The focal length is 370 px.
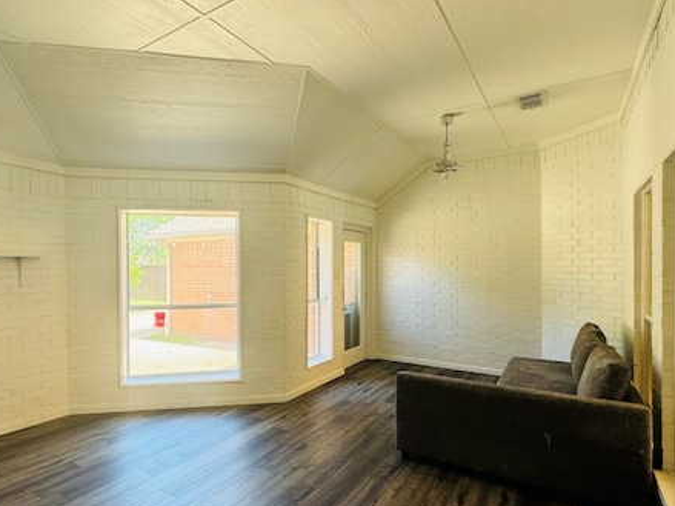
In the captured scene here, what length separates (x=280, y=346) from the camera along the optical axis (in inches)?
156

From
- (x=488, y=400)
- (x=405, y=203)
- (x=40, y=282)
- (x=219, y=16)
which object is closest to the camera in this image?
(x=219, y=16)

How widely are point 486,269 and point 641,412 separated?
2977 millimetres

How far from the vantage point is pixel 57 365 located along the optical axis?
3.31m

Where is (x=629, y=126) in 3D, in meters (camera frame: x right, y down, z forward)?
(2.45, -1.06, 3.54)

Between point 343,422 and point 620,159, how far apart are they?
12.3 feet

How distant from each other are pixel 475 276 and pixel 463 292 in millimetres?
281

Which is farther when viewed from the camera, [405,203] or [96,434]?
[405,203]

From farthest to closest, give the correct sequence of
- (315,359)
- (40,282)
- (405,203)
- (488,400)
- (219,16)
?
(405,203), (315,359), (40,282), (488,400), (219,16)

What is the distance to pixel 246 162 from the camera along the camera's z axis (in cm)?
382

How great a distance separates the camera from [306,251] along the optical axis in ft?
14.3

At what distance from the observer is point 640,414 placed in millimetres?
2247

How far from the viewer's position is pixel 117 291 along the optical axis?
140 inches

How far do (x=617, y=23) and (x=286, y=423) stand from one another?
12.3 feet

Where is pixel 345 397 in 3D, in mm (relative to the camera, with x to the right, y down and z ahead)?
(54, 1636, 4154)

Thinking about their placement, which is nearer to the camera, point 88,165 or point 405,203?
point 88,165

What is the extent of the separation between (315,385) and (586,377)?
2768 millimetres

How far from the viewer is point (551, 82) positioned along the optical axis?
3.28 meters

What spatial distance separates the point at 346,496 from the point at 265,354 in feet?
6.04

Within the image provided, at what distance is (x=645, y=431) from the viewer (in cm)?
223

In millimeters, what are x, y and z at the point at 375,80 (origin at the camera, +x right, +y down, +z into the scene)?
(276, -1362, 3092)

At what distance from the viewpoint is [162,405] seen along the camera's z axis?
3.60 m

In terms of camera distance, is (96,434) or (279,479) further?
(96,434)
